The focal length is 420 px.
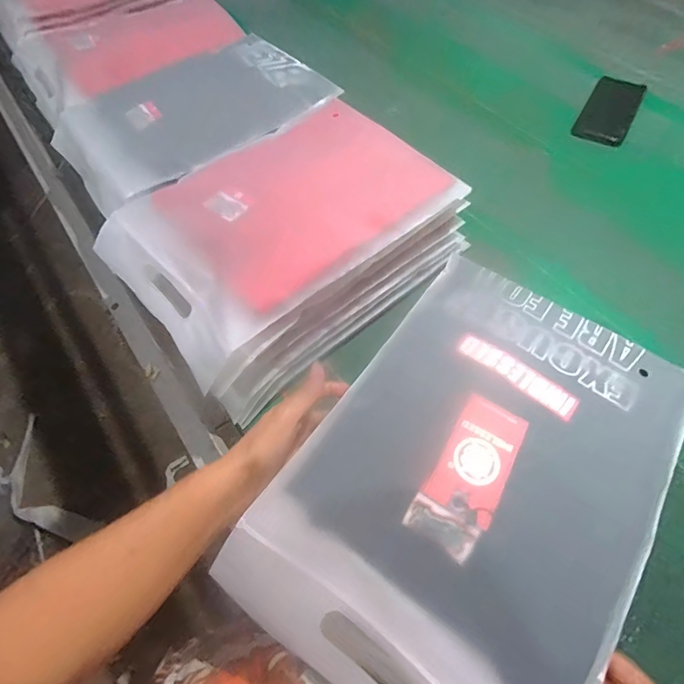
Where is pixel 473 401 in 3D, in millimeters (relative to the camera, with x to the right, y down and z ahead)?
(104, 47, 333)

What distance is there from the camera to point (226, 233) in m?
0.43

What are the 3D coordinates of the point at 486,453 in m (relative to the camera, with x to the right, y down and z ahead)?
(0.108, 0.083, 0.313)

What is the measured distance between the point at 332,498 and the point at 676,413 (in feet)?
0.92

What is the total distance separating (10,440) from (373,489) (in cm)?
157.9

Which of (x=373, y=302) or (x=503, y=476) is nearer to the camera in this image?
(x=503, y=476)

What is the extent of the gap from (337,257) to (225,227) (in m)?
0.12

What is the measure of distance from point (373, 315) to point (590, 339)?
9.05 inches

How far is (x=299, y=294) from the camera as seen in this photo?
0.41m

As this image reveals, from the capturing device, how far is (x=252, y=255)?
0.42m

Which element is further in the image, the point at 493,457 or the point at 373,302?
the point at 373,302

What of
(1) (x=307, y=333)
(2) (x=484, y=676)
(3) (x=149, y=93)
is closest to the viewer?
(2) (x=484, y=676)

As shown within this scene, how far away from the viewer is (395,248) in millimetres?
457

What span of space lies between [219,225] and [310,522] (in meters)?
0.30

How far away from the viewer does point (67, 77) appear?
69.2 cm

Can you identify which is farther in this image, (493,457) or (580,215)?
(580,215)

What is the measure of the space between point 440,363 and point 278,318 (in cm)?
15.4

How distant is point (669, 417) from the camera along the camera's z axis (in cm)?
33.3

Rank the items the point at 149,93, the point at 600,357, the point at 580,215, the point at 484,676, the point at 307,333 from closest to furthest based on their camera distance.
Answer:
the point at 484,676 → the point at 600,357 → the point at 307,333 → the point at 149,93 → the point at 580,215

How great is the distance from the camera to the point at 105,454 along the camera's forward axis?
140.4 centimetres

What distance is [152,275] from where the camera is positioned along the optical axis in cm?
46.4

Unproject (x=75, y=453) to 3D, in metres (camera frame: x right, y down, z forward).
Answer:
(-0.876, 0.368, 1.386)

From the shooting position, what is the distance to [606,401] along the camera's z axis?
0.34 meters
